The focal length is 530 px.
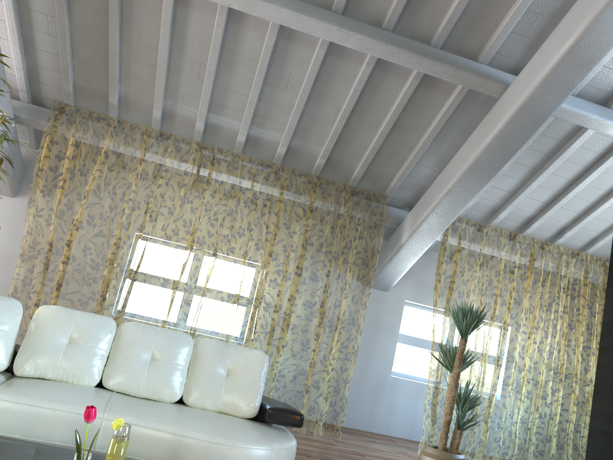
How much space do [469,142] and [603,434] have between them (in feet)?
8.95

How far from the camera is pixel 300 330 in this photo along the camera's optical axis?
10954 mm

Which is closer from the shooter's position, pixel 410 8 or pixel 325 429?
pixel 410 8

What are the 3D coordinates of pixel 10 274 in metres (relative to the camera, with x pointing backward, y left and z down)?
(-5.61, 3.13, 0.47)

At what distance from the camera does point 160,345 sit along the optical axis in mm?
3262

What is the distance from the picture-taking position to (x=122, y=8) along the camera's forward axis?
4389 millimetres

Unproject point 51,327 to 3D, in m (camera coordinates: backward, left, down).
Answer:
(-3.10, 1.49, 0.57)

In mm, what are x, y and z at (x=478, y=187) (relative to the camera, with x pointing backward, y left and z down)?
(-4841, -1564, -390)

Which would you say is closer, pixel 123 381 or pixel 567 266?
pixel 123 381

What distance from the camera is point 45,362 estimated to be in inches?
118

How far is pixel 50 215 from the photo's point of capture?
11.0 metres

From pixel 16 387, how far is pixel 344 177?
386 cm

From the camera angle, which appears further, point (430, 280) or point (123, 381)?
point (430, 280)

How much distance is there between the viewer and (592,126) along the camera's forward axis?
4.54 meters

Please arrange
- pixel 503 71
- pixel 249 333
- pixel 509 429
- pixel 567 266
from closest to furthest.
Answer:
pixel 503 71 → pixel 509 429 → pixel 249 333 → pixel 567 266

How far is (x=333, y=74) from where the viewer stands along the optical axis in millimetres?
4703

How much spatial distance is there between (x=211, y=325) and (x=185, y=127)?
6097 mm

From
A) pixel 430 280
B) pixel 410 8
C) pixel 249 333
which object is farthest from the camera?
pixel 249 333

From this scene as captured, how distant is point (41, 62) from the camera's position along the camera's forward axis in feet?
16.2

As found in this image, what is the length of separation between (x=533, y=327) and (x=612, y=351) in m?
13.1

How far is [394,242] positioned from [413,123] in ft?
4.64

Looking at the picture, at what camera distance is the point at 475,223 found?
12.1 m

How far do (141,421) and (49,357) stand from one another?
74cm
